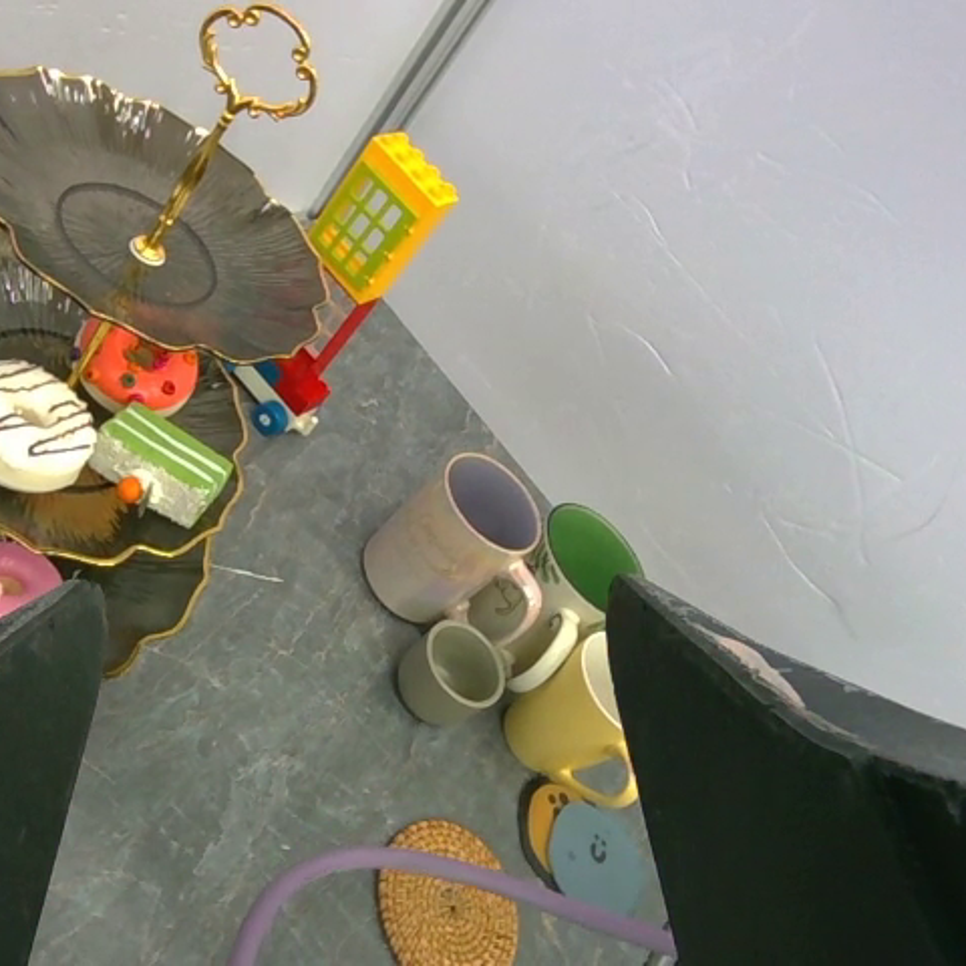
Carrying the striped white donut at 17,423 to the green cake slice means a horizontal move to the right in the frame.
In this shot, the vertical image direction of the striped white donut at 17,423 with respect to the three-tier stand at 81,200 is down.
Toward the three-tier stand at 81,200, the red donut at 139,373 must move in the image in this vertical direction: up.
